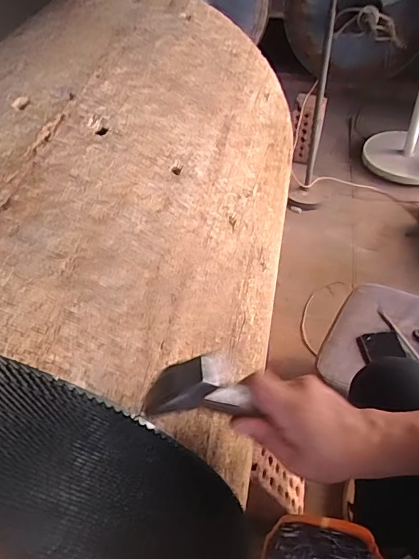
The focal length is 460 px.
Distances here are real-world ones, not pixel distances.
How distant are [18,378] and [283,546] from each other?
1.076ft

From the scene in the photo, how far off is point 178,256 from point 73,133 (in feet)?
0.568

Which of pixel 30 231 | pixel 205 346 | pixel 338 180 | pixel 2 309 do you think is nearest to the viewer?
pixel 2 309

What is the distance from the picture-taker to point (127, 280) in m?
0.433

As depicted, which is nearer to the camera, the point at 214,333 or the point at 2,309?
the point at 2,309

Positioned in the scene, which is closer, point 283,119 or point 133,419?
point 133,419

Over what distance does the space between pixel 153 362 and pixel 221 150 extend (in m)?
0.346

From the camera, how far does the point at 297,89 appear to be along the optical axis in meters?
1.941

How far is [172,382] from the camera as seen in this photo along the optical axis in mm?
321

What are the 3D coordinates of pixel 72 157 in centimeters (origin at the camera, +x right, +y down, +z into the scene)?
(-13.7, -12.2, 49.2)

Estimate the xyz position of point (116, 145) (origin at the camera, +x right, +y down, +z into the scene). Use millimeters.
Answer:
(-99, -144, 528)

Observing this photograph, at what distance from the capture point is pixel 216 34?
31.67 inches

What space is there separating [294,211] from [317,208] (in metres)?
0.072

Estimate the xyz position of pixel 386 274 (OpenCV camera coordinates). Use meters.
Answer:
(0.490, -0.012, 1.247)

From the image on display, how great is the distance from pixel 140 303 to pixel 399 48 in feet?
5.343

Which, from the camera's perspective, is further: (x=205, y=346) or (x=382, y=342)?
(x=382, y=342)

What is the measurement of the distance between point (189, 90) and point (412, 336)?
59.0cm

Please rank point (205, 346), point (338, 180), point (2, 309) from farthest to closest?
1. point (338, 180)
2. point (205, 346)
3. point (2, 309)

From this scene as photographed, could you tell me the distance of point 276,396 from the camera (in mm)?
368

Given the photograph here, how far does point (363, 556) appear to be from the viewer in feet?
1.502

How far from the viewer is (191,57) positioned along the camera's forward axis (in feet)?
2.342

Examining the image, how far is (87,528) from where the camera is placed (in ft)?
1.011

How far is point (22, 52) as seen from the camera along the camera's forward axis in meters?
0.636
